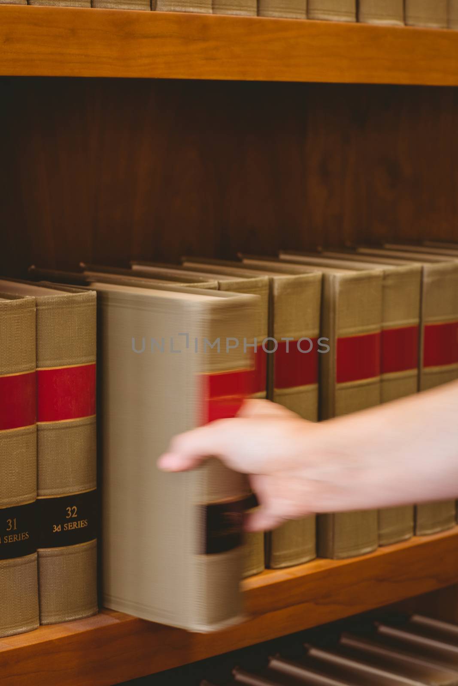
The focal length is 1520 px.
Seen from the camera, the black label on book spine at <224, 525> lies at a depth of 115.9 centimeters.
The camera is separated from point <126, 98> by 146.3 centimeters.
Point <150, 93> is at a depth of 147.7 centimeters.
